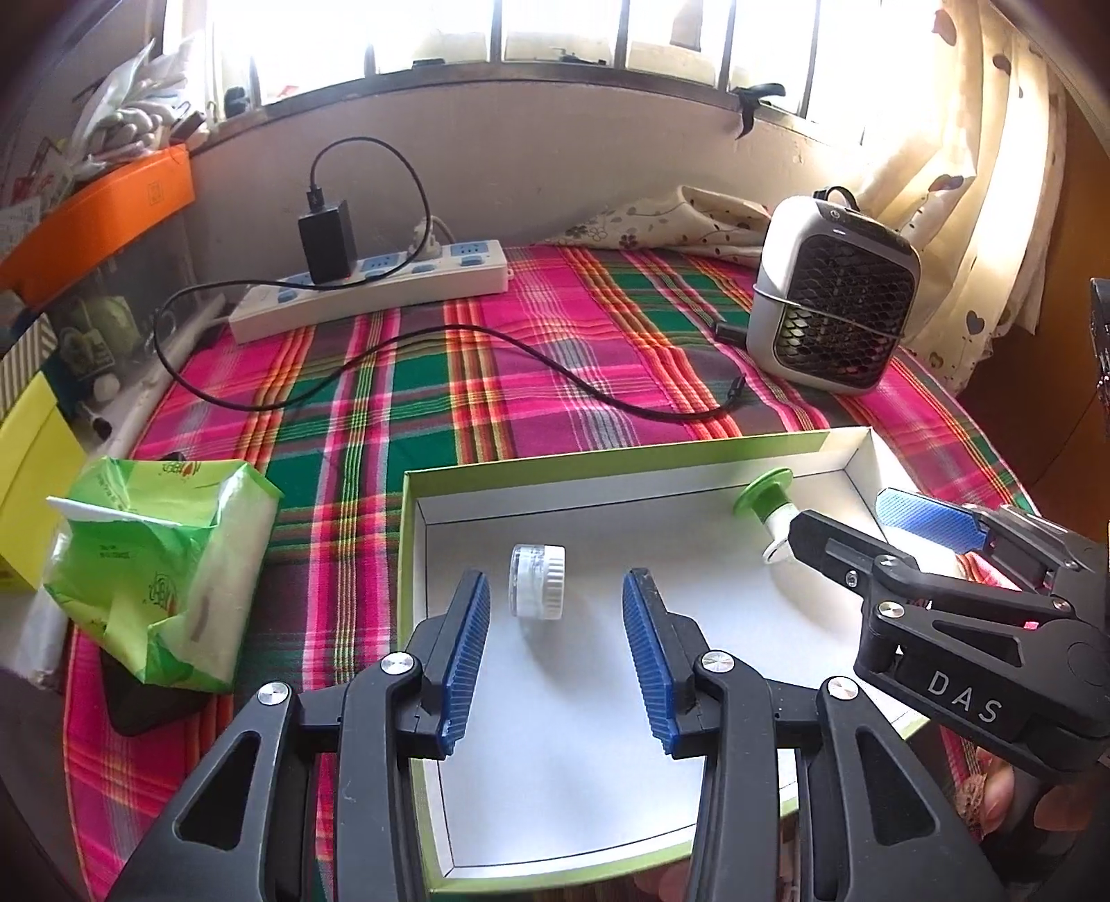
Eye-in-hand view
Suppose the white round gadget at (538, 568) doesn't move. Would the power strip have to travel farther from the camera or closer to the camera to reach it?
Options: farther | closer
closer
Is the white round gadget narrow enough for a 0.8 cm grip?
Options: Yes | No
No
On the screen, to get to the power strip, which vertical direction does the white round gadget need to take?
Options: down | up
up
